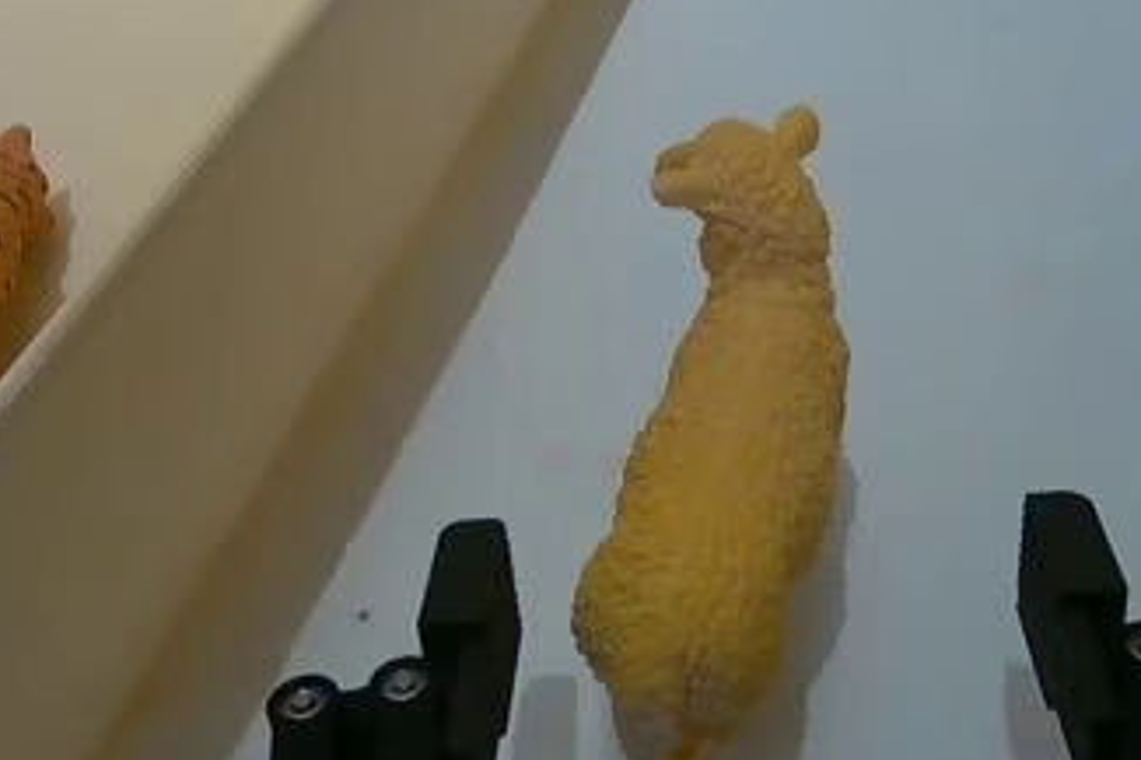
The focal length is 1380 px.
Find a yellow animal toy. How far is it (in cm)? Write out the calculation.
Position in the image: (733, 439)
Endpoints: (628, 456), (835, 495)
Size in the image = √((835 - 628)² + (495 - 456)²) = 211 px
Actual size ≈ 2.7 cm
Distance = focal length · actual size / size in the image = 1380 · 2.7 / 211 = 17.7 cm
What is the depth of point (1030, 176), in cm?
28.6
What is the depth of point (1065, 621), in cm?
16.0
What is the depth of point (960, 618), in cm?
21.9
